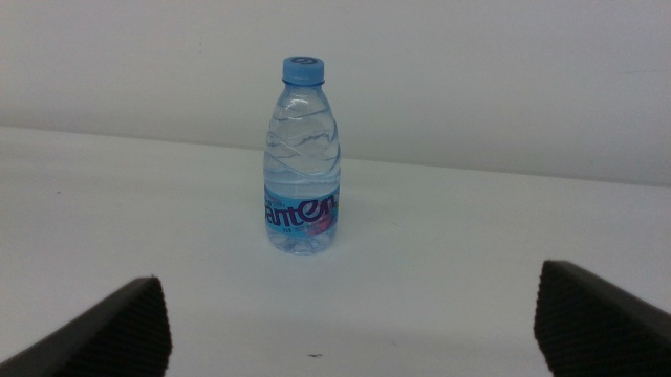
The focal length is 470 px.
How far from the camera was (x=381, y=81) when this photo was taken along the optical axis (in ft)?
1.924

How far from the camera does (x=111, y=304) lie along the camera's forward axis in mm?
103

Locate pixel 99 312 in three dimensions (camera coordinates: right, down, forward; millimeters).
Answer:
(-48, 25, 100)

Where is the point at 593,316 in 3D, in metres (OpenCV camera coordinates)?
(0.054, 0.026, 0.097)

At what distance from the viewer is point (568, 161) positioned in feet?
2.050

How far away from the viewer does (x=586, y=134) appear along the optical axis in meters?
0.605

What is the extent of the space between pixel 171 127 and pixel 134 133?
0.054 metres

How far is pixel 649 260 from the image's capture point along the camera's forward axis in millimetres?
443

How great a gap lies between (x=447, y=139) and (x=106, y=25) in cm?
44.7

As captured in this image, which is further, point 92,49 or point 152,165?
point 92,49

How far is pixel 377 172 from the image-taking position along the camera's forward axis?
0.566m

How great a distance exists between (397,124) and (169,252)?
0.338m

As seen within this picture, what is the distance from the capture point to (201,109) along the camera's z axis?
62.3 centimetres

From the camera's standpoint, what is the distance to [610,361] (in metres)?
0.091

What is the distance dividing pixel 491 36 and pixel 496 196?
18.7 cm

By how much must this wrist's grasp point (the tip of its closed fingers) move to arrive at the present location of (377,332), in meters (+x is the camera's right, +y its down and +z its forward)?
(0.028, 0.069, 0.220)

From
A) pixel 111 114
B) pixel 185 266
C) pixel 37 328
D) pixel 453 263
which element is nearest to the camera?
pixel 37 328

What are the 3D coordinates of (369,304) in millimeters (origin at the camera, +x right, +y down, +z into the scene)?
(32, 87, 364)

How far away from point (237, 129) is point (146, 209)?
0.208 meters

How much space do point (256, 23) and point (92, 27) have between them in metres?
0.202

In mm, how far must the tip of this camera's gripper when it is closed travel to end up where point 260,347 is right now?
221

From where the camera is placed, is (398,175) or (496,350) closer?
(496,350)

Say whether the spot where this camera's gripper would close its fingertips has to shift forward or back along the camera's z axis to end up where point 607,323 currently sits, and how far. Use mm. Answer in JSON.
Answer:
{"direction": "back", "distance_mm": 26}

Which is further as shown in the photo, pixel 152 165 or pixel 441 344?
pixel 152 165

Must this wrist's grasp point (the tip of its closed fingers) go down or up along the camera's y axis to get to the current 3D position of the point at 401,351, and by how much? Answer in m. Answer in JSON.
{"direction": "down", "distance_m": 0.078}

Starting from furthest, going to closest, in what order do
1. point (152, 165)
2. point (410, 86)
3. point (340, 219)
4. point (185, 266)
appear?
1. point (410, 86)
2. point (152, 165)
3. point (340, 219)
4. point (185, 266)

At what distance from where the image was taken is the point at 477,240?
0.452 metres
